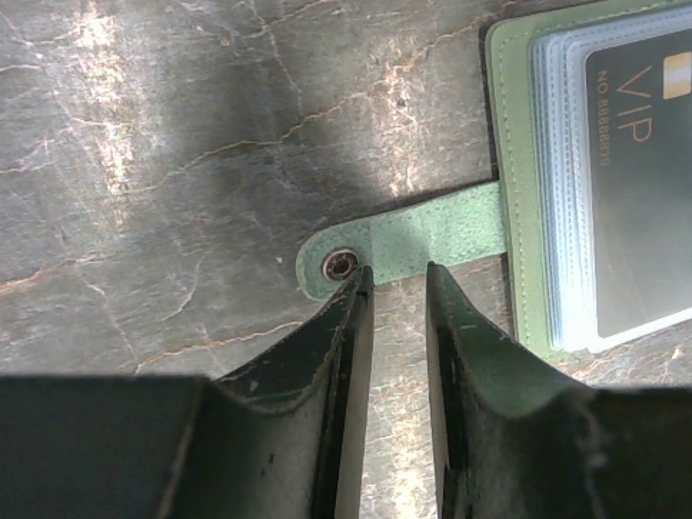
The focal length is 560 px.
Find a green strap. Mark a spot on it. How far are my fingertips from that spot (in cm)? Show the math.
Where the fingertips would meet: pixel (397, 283), depth ≈ 14.9 cm
Green strap: pixel (458, 228), depth ≈ 15.3 cm
Forward = object depth - fingertip depth = 15.3 - 14.9 = 0.4 cm
Right of the fingertips ≈ 1.7 cm
Down from the fingertips ≈ -1.4 cm
Straight-line distance = sqrt(forward^2 + right^2 + down^2) = sqrt(0.4^2 + 1.7^2 + (-1.4)^2) = 2.2 cm
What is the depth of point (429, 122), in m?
0.141
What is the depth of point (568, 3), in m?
0.140
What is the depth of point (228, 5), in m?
0.119
